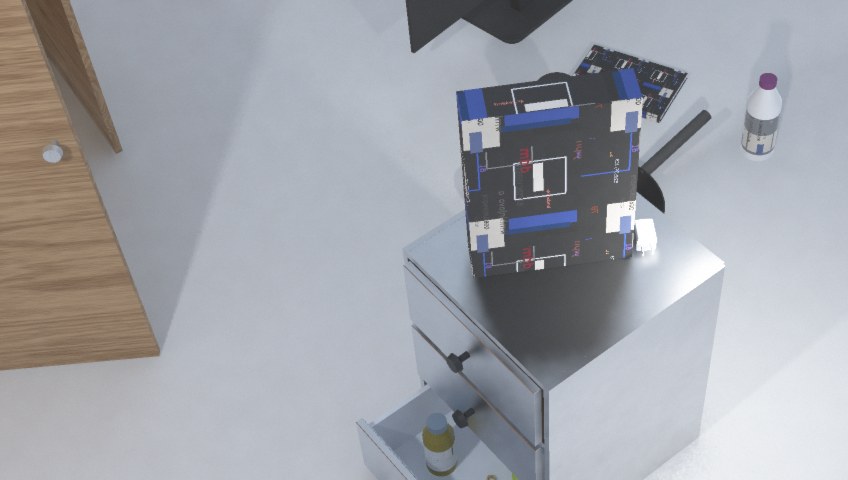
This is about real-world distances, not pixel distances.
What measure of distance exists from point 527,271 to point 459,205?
658 mm

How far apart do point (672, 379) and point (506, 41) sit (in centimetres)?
102.1

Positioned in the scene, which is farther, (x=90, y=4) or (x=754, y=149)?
(x=90, y=4)

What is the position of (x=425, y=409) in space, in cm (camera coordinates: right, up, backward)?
(0.2, -26.1, -206.1)

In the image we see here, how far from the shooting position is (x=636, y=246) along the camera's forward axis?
176.8 centimetres

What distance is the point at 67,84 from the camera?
269.7cm

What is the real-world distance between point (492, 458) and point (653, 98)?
2.743 ft

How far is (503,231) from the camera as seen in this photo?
170.1 centimetres

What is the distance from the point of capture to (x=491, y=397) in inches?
70.49

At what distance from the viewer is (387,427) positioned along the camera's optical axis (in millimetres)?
2021

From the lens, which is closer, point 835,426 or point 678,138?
point 835,426

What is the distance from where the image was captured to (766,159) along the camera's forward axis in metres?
2.43

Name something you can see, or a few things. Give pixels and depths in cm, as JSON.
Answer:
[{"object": "bottle", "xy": [761, 120], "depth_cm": 235.0}, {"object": "box", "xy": [550, 171], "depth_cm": 162.6}]

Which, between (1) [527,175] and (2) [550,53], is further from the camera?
(2) [550,53]

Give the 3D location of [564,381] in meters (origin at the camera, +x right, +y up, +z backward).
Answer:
(0.174, -0.175, -1.654)

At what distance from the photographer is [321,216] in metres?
2.42

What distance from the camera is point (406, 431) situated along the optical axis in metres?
2.06

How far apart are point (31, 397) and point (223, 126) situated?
0.67 m
